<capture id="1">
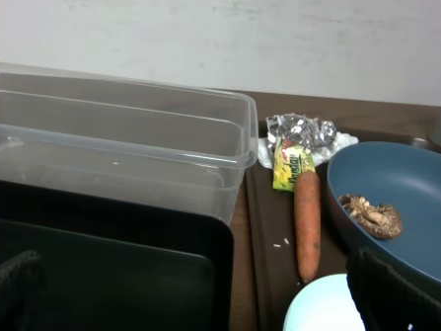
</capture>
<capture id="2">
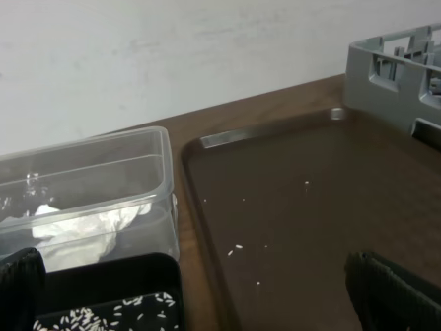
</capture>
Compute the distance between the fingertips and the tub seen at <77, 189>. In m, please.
0.32

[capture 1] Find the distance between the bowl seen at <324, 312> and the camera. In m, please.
0.22

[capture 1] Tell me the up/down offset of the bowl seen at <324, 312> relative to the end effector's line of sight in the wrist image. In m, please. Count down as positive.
0.12

